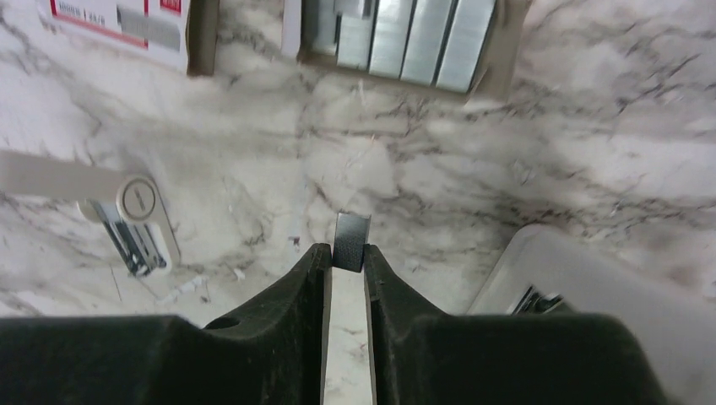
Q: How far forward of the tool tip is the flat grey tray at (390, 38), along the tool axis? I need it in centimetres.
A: 4.9 centimetres in the pointing direction.
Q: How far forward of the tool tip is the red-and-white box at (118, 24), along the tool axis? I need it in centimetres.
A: 6.7 centimetres in the pointing direction.
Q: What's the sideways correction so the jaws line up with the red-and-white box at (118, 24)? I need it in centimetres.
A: Around 9.1 centimetres left.
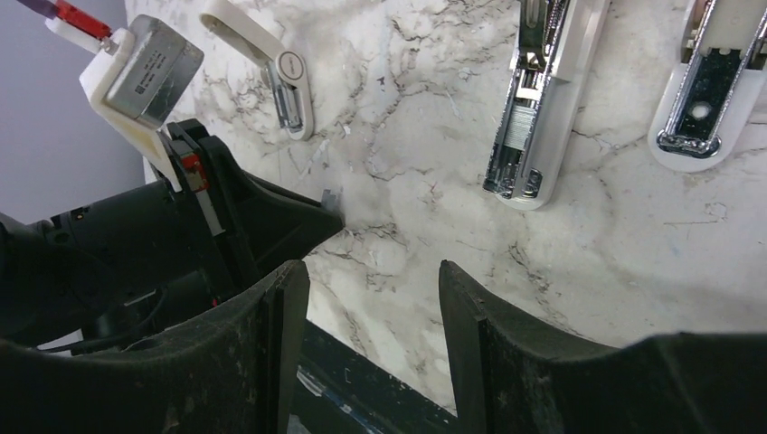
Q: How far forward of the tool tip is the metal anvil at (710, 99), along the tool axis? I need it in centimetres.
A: 3.5 centimetres in the pointing direction.
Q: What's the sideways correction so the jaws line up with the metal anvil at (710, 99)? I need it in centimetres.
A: Around 11.6 centimetres right.
